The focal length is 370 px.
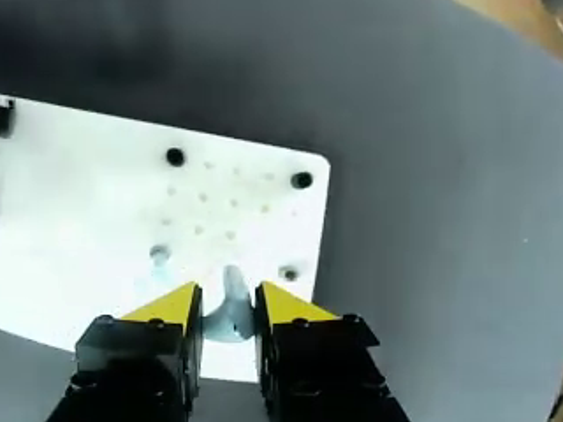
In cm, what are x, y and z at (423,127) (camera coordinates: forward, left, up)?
(27.7, -11.4, 6.3)

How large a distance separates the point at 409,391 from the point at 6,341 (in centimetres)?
30.5

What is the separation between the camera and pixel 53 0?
0.203m

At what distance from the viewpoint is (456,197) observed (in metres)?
0.284

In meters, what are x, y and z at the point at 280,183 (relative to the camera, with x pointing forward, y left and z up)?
(0.238, 0.001, 0.017)

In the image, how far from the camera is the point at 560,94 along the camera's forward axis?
1.118ft

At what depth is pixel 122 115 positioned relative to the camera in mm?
219

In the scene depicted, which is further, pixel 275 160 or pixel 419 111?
pixel 419 111

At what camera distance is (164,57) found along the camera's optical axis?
8.90 inches

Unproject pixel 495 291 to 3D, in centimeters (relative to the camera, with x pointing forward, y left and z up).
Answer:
(29.6, -19.5, -7.9)

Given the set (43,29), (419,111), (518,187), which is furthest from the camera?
(518,187)

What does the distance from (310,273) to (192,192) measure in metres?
0.092

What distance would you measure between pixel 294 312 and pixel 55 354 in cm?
19.6

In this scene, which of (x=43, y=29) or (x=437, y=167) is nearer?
(x=43, y=29)

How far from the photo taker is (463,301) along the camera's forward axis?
285mm

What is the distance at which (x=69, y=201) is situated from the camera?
0.667 ft

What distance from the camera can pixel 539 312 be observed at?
0.317 metres

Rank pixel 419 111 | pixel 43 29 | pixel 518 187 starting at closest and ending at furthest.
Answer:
pixel 43 29, pixel 419 111, pixel 518 187

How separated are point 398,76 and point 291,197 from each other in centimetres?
13.5

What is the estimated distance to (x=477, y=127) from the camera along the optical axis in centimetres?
29.4

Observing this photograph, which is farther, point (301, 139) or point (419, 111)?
point (419, 111)

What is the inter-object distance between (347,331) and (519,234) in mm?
300

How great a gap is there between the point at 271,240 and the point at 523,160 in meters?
0.265
